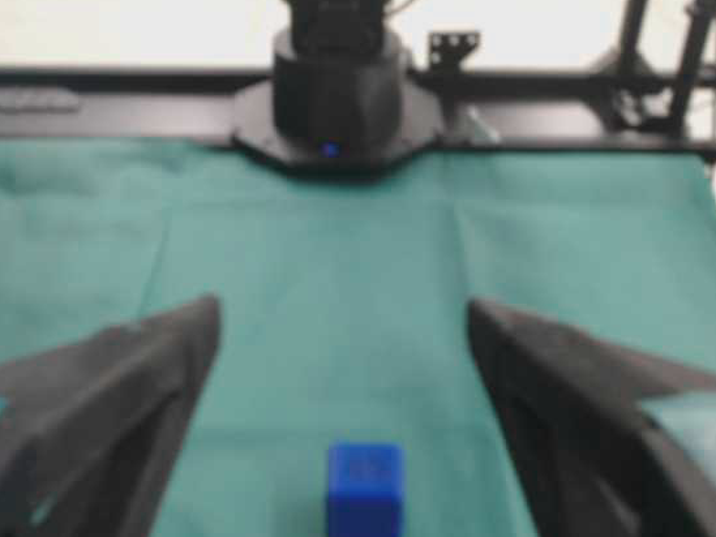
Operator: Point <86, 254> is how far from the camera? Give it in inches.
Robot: 25.3
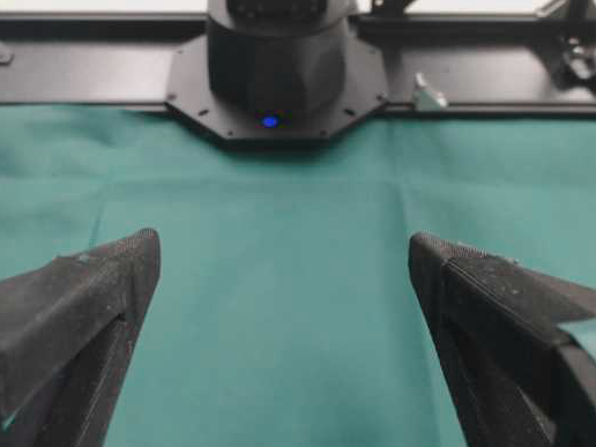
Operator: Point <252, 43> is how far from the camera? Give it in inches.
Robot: 23.7
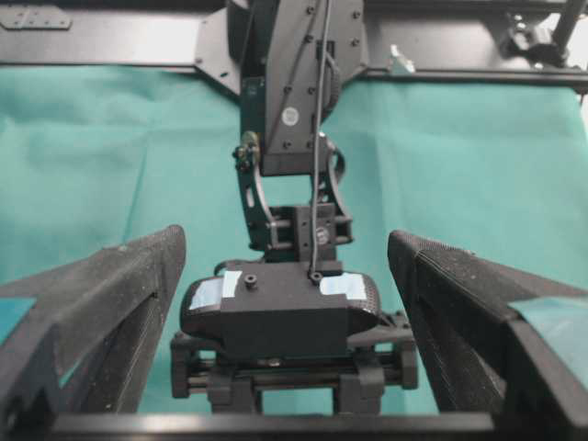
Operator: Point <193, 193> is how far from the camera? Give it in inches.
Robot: 22.4
